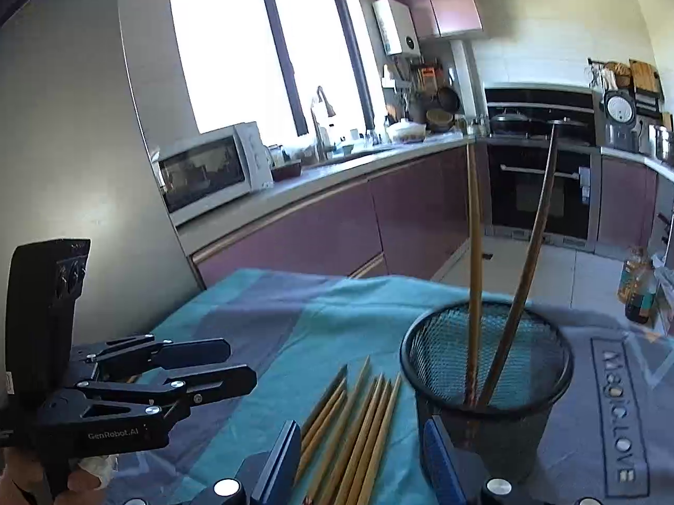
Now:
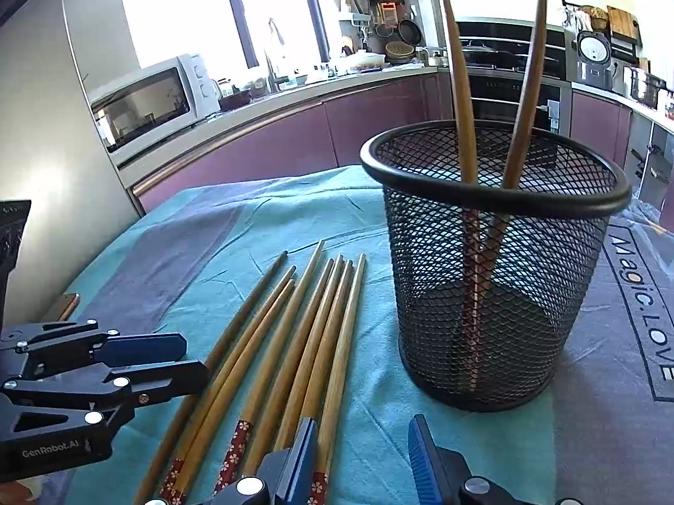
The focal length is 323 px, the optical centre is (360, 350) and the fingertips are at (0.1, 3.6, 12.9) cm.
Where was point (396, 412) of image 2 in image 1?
[413, 499]
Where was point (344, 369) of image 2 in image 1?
[377, 465]
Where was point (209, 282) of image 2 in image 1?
[275, 380]
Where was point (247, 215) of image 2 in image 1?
[305, 320]
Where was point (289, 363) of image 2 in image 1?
[342, 458]
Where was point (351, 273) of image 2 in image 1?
[390, 390]
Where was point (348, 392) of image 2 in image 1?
[381, 483]
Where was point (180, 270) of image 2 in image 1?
[248, 362]
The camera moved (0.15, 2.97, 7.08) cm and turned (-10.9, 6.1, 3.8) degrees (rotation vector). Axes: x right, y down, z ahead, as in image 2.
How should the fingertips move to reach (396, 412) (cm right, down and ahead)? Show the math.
Same point in image 1: (413, 499)
Lens distortion: too large to triangulate
Depth ≈ 13.5 cm
Right of the camera = (x − centre x) × depth / focal length = (396 − 360) × 13.5 / 323 = 1.5 cm
Down from the camera = (y − centre y) × depth / focal length = (412 − 350) × 13.5 / 323 = 2.6 cm
Offset = (right, down, depth) − fingertips = (1.5, 2.6, 13.5) − (0.1, 3.6, 12.9) = (1.4, -1.0, 0.6) cm
Is that point where the fingertips would close? maybe
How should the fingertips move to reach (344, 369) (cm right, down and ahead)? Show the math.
Same point in image 1: (377, 465)
Lens distortion: too large to triangulate
Depth ≈ 15.0 cm
Right of the camera = (x − centre x) × depth / focal length = (344 − 360) × 15.0 / 323 = -0.7 cm
Down from the camera = (y − centre y) × depth / focal length = (369 − 350) × 15.0 / 323 = 0.9 cm
Offset = (right, down, depth) − fingertips = (-0.7, 0.9, 15.0) − (0.1, 3.6, 12.9) = (-0.8, -2.7, 2.1) cm
Is that point where the fingertips would close? no
